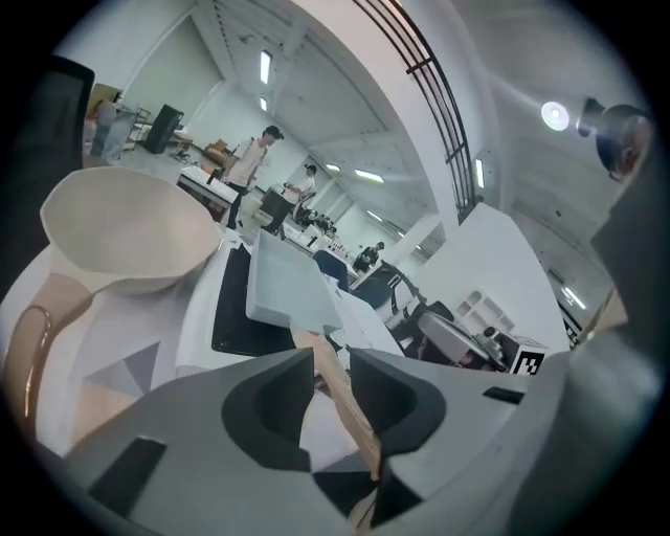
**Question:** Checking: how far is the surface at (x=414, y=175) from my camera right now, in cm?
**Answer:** 264.1 cm

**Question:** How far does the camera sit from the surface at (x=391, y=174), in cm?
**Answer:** 332.6 cm

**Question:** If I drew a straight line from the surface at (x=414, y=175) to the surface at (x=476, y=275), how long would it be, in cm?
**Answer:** 228.8 cm

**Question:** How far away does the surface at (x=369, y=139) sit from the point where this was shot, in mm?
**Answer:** 2354 mm

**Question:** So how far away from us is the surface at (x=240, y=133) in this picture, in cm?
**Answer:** 402.2 cm

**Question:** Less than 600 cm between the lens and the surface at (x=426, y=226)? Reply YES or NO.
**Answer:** YES

